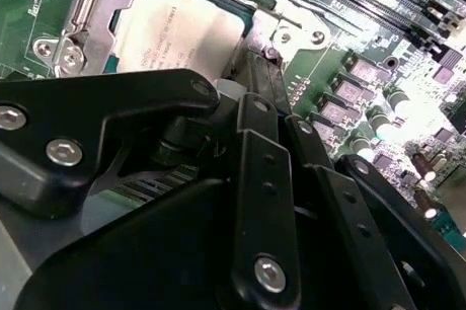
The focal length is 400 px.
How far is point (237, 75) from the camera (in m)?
0.16
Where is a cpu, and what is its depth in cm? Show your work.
Pixel: (175, 39)
Opposite edges: (121, 19), (227, 61)
Apparent span = √((227 − 121)² + (61 − 19)²) = 114 px
True span ≈ 4.2 cm
Distance = focal length × true span / apparent span = 400 × 4.2 / 114 = 14.7 cm
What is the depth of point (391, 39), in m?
0.15
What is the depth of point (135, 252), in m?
0.06
